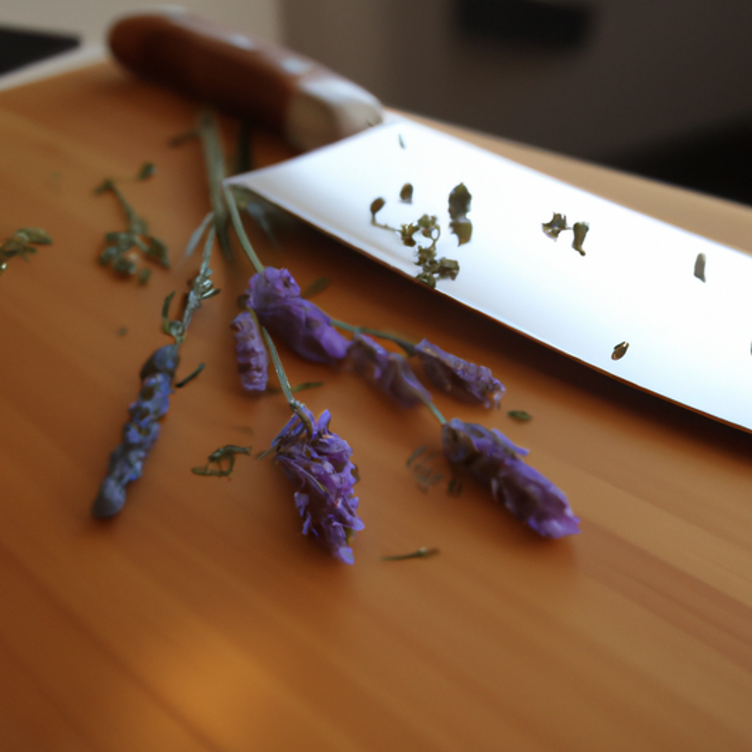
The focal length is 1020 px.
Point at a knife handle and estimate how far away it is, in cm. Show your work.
Position in the image: (244, 76)
Endpoints: (112, 28), (374, 124)
Span in pixels = sqrt((374 - 112)**2 + (124 - 28)**2) = 279 px
Real span ~ 9.9 cm
Distance = focal length * real span / span in pixels = 1020 * 9.9 / 279 = 36.2 cm
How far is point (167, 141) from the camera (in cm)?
36.2
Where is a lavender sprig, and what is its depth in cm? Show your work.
Position in the image: (151, 399)
Endpoints: (103, 515), (213, 230)
Span in pixels = sqrt((213 - 103)**2 + (515 - 230)**2) = 305 px
Real span ~ 7.3 cm
Distance = focal length * real span / span in pixels = 1020 * 7.3 / 305 = 24.4 cm
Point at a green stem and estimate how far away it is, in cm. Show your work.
Position in the image: (215, 177)
Endpoints: (205, 110), (229, 260)
Span in pixels = sqrt((229 - 205)**2 + (260 - 110)**2) = 152 px
Real span ~ 5.1 cm
Distance = focal length * real span / span in pixels = 1020 * 5.1 / 152 = 34.2 cm
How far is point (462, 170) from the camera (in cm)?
30.5
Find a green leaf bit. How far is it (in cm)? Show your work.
Position in the image: (131, 234)
Endpoints: (141, 167), (141, 284)
Span in pixels = 284 - 167 = 117 px
Real span ~ 3.5 cm
Distance = focal length * real span / span in pixels = 1020 * 3.5 / 117 = 30.5 cm
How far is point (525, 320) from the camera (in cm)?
26.4
